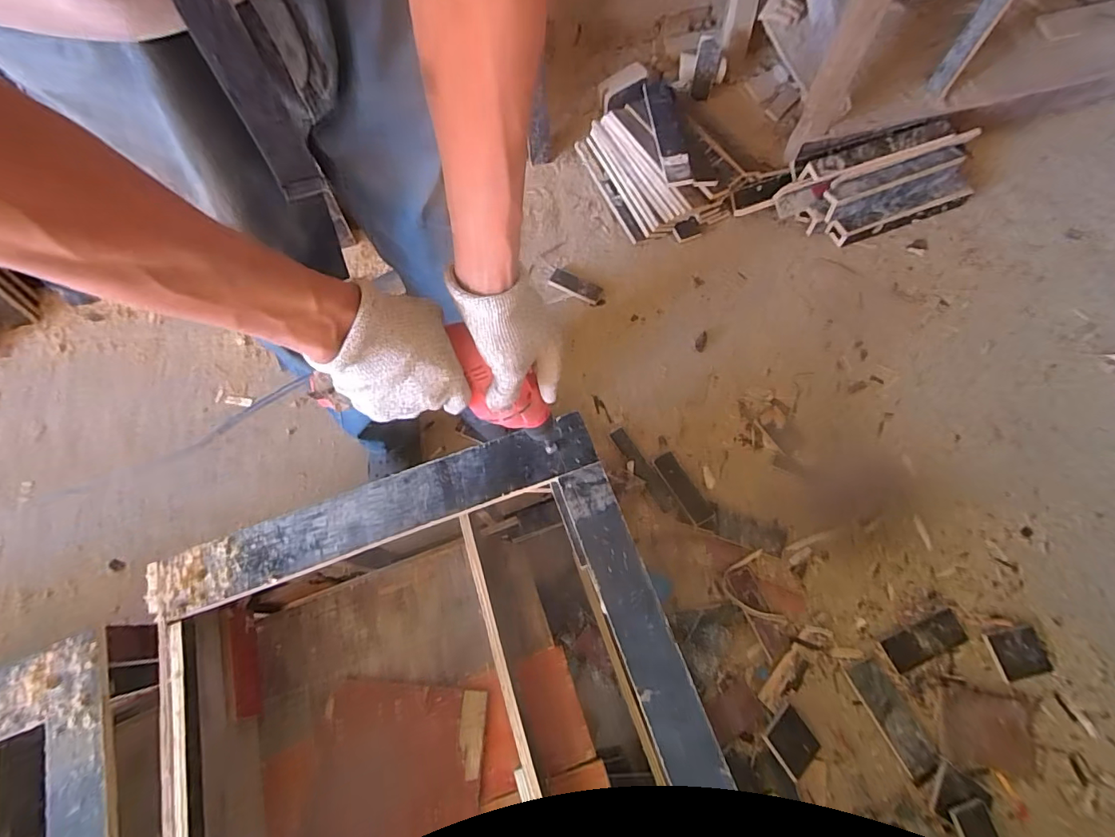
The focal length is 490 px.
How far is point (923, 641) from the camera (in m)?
0.894
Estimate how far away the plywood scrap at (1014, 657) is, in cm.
88.1
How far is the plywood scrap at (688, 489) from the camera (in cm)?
103.2
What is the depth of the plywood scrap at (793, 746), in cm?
84.4
